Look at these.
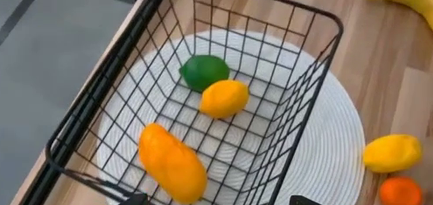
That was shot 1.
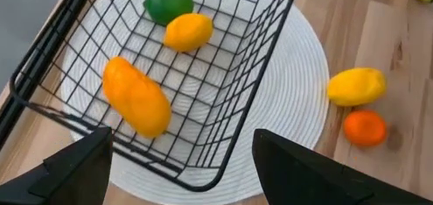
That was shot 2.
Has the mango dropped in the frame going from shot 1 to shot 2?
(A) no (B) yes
A

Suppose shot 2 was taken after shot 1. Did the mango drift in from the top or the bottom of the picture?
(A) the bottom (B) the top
A

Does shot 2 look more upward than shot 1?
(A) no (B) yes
A

